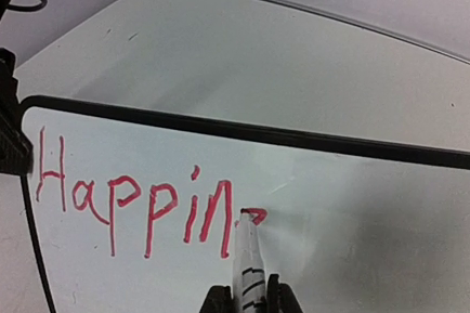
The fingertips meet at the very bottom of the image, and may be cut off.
1. Give the along-axis distance from the fingertip plane to the red lettering at (153, 216).
approx. 6.2 cm
2. Could you work out how far sideways the hand needs to shift to line up with the red lettering at (153, 216)?
left 4.5 cm
3. Fingertips to the marker: how far?
approx. 1.1 cm
4. aim check on the whiteboard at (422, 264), tolerance 4 cm
nope
5. How far ahead of the fingertips, along the gripper's axis, is the whiteboard?
approx. 2.5 cm
